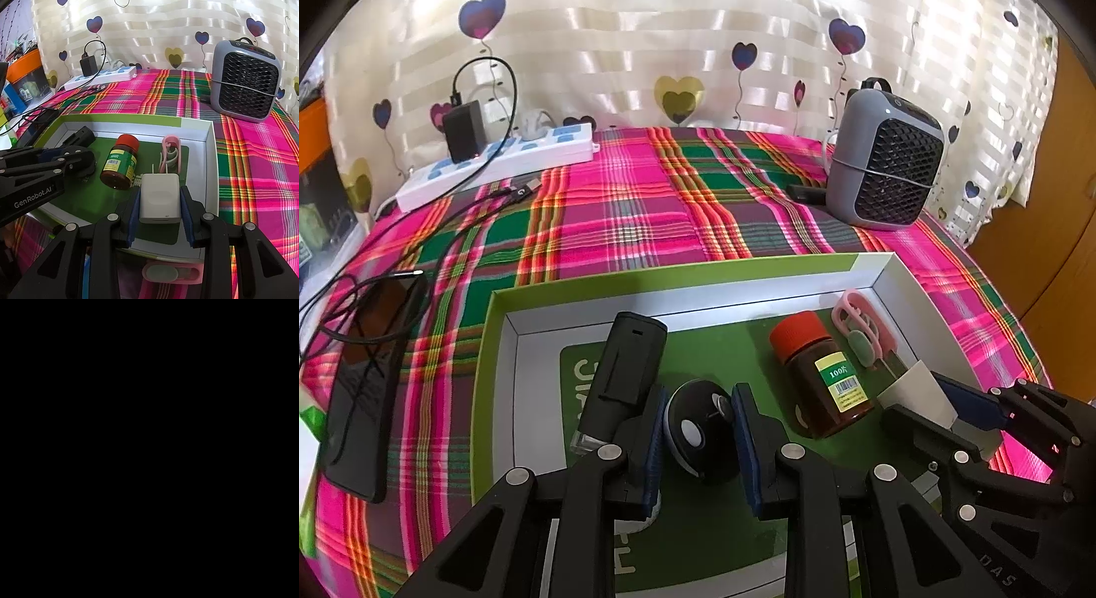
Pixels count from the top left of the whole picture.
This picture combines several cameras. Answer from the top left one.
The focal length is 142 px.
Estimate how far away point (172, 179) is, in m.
0.12
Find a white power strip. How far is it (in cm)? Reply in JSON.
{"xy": [101, 77], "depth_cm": 34.8}
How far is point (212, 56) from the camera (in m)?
0.34
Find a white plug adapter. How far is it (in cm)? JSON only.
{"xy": [160, 198], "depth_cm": 10.7}
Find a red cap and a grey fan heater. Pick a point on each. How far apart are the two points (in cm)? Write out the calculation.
Red cap: pixel (128, 142), depth ≈ 14.8 cm
Grey fan heater: pixel (245, 83), depth ≈ 16.2 cm
Offset in the image plane ≈ 18.5 cm
Depth offset = 16.2 − 14.8 = 1.4 cm
Straight-line distance = √(offset in the image plane² + depth offset²) = √(18.5² + 1.4²) = 18.6 cm
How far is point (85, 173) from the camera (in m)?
0.15
